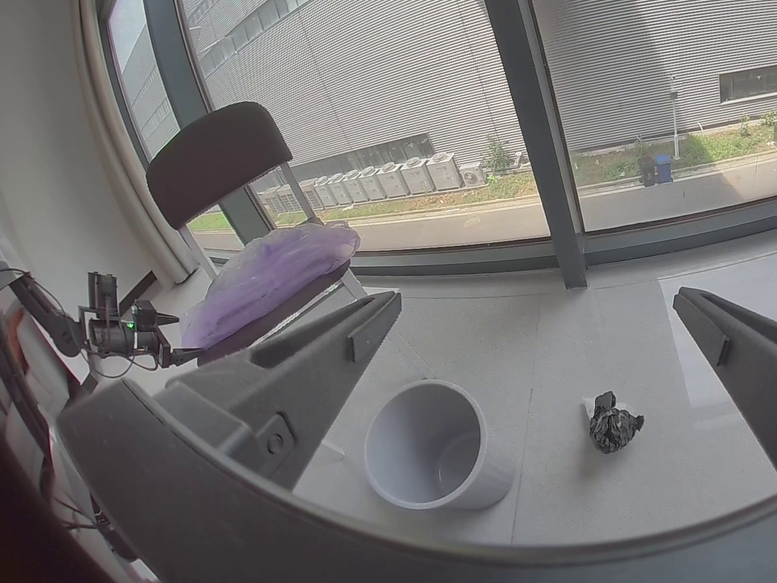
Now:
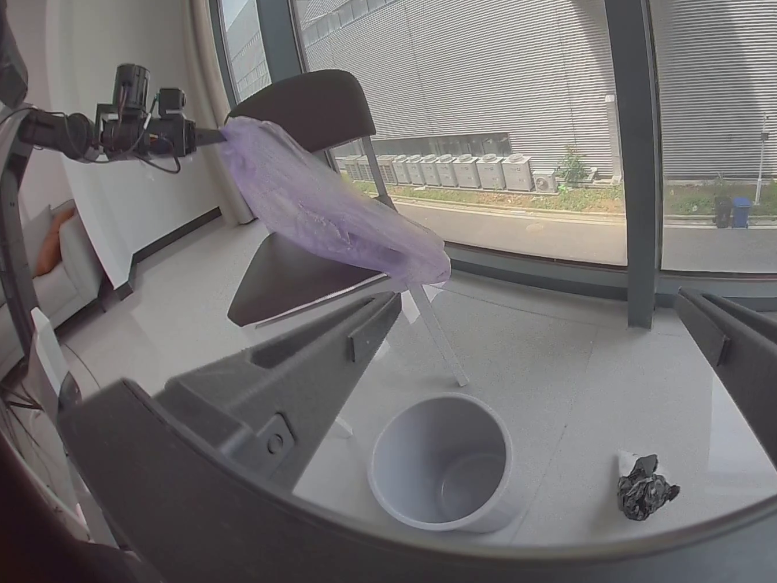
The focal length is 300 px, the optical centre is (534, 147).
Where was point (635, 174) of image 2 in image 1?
[538, 152]
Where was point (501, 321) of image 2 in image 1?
[452, 312]
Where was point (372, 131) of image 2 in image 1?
[288, 157]
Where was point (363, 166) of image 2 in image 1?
[285, 196]
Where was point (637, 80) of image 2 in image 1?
[524, 67]
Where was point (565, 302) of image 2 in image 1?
[506, 281]
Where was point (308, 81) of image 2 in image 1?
[217, 121]
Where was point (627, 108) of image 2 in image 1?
[520, 93]
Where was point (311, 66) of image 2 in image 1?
[215, 101]
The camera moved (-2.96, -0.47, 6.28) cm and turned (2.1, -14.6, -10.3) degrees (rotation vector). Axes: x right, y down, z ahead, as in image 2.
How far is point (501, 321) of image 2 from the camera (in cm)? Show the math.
In image 1: (452, 312)
Lens distortion: too large to triangulate
Depth ≈ 80.4 cm
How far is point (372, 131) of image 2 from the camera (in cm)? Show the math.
In image 1: (288, 157)
Lens distortion: too large to triangulate
Depth ≈ 73.9 cm
